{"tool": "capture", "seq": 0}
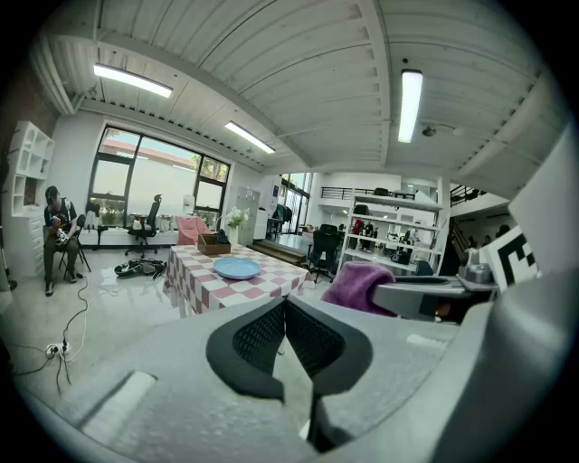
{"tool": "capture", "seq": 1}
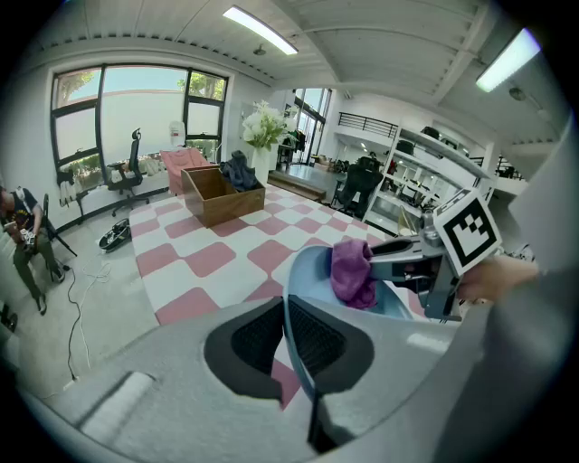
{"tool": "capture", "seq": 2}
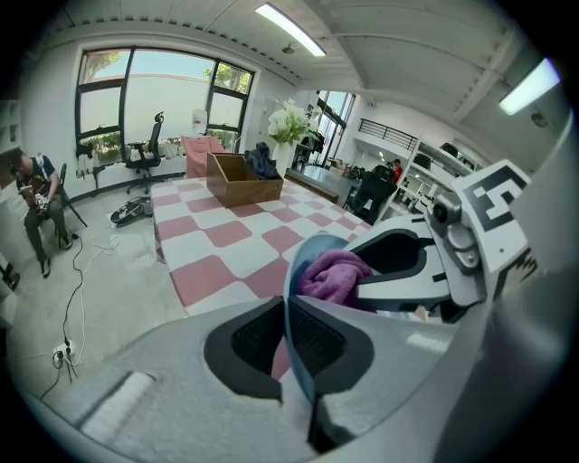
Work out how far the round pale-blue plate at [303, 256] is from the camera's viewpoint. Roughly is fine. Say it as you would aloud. fifteen centimetres
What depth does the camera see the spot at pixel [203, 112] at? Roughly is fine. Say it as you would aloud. one hundred seventy-six centimetres
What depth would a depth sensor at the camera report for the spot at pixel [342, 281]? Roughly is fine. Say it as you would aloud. eleven centimetres
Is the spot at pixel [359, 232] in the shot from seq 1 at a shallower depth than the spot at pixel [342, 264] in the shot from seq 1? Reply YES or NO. NO
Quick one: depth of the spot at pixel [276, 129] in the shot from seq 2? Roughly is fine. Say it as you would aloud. forty-two centimetres
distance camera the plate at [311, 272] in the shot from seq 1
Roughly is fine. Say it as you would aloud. fifteen centimetres
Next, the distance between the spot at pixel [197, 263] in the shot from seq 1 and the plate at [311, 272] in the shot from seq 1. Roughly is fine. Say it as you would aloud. twenty centimetres
